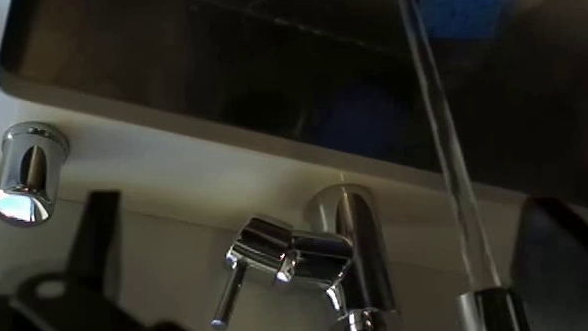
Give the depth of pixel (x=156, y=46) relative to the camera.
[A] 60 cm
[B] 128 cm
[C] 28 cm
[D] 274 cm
A
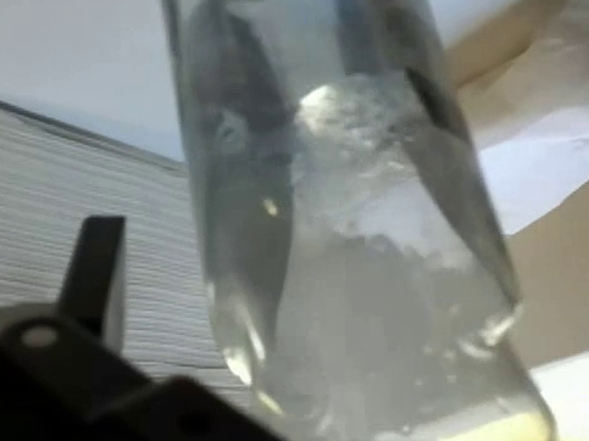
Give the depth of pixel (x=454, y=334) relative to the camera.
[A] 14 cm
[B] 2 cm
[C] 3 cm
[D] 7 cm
A
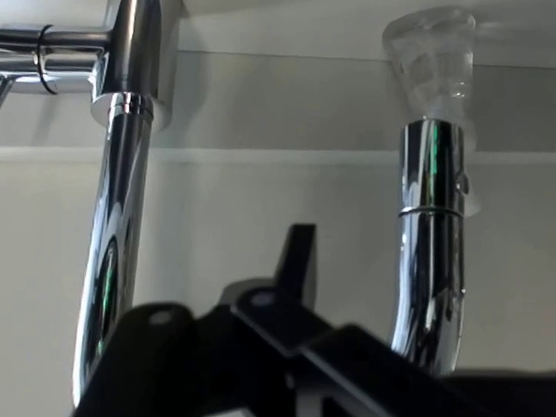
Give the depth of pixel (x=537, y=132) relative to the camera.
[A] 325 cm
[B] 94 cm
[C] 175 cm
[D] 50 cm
D
